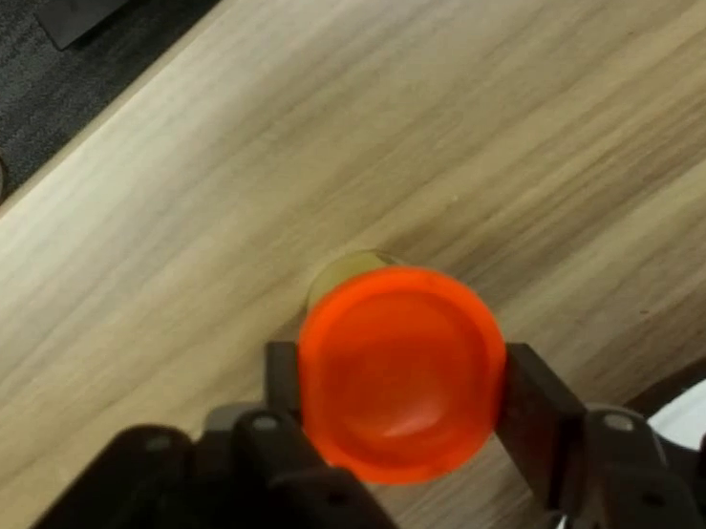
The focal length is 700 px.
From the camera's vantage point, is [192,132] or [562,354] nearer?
[192,132]

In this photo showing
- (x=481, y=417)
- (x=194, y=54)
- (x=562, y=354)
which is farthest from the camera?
(x=562, y=354)

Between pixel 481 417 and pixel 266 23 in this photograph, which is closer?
pixel 481 417

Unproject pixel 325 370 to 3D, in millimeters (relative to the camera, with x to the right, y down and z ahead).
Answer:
(-7, 25, 162)

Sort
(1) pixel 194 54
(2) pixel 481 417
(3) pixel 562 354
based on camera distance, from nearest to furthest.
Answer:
1. (2) pixel 481 417
2. (1) pixel 194 54
3. (3) pixel 562 354

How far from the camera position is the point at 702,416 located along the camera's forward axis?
0.211 m

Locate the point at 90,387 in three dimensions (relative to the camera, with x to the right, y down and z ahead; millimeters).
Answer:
(-82, 38, 210)

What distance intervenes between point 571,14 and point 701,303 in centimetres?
9.6

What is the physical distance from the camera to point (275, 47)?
0.195 m

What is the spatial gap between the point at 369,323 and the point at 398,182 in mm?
60

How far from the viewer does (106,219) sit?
0.655 ft

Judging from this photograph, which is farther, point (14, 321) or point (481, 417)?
point (14, 321)

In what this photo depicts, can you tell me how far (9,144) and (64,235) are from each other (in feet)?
3.876

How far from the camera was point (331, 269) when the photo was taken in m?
0.207

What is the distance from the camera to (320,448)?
0.531 feet

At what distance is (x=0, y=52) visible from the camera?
1192mm

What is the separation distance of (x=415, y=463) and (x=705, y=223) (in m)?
0.120

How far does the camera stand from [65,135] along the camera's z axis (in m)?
1.233

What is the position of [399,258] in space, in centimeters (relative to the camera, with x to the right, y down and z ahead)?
(1.3, -0.2, 21.2)

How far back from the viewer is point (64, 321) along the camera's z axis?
0.205 meters

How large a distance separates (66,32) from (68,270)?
1.085 m

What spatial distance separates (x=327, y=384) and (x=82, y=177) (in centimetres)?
9.6

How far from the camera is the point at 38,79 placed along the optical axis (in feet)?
3.966
